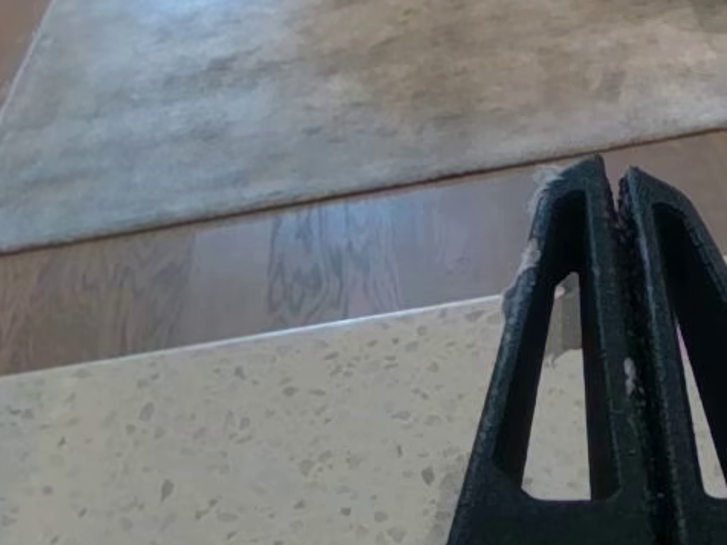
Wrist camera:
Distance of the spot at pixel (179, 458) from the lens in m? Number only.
0.26
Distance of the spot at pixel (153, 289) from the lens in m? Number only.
1.66
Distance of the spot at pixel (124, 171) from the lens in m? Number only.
1.92
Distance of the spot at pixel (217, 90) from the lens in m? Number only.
2.07
